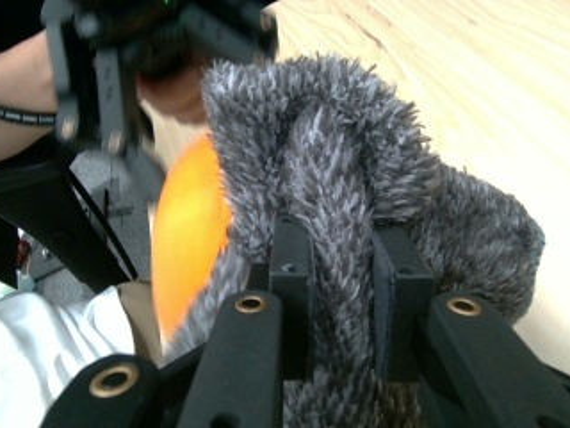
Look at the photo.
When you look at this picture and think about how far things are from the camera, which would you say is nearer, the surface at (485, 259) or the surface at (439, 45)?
Closer: the surface at (485, 259)
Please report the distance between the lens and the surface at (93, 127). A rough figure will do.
The camera is 172 mm from the surface at (93, 127).
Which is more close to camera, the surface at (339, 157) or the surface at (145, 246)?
The surface at (339, 157) is closer to the camera.
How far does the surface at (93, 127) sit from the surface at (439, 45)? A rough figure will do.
Estimated: 314 mm.
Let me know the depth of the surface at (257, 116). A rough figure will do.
The camera is 88 mm from the surface at (257, 116).
